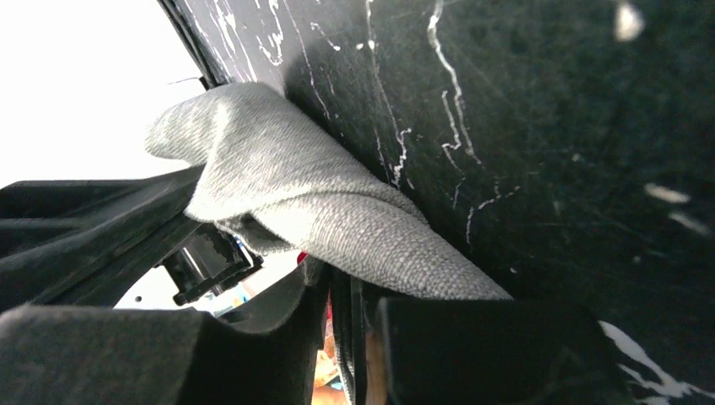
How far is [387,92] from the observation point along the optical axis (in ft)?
0.25

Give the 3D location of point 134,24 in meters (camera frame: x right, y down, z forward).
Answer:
(-0.293, -0.237, 0.473)

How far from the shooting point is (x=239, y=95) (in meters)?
0.12

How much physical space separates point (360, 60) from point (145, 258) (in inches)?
3.47

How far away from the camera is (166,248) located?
11.6 cm

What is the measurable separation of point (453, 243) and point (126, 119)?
1.956 feet

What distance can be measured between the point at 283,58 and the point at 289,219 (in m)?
0.07

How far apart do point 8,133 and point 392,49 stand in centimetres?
61.7

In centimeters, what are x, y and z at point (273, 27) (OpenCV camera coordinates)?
(-2.8, -5.9, 11.9)

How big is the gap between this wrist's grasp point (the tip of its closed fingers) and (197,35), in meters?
0.28

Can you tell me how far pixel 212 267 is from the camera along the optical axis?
1.227 ft

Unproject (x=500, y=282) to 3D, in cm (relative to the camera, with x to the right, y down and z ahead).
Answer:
(3.2, 1.7, 8.1)

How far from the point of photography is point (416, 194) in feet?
0.31

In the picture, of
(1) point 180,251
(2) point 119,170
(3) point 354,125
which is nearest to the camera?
(3) point 354,125

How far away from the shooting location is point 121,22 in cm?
46.4

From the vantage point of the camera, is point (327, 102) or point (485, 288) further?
point (327, 102)

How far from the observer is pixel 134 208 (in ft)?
0.35

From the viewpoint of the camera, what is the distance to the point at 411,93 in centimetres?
6.9

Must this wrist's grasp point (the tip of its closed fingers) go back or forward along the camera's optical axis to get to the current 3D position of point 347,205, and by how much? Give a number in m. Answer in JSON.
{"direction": "back", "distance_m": 0.059}

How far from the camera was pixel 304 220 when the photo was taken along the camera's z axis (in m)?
0.09

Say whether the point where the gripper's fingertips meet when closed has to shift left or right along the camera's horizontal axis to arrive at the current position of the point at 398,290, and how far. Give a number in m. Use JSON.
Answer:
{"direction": "right", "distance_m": 0.017}

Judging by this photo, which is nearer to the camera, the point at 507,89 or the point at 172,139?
the point at 507,89

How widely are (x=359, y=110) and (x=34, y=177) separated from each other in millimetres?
627

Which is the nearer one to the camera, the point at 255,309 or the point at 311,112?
the point at 255,309

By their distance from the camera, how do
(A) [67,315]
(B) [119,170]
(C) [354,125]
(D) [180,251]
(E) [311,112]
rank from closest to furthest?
1. (A) [67,315]
2. (C) [354,125]
3. (E) [311,112]
4. (D) [180,251]
5. (B) [119,170]

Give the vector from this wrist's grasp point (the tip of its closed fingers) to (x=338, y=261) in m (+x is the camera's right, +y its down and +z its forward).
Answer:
(0.003, -0.004, -0.059)

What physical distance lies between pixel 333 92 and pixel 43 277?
0.09 metres
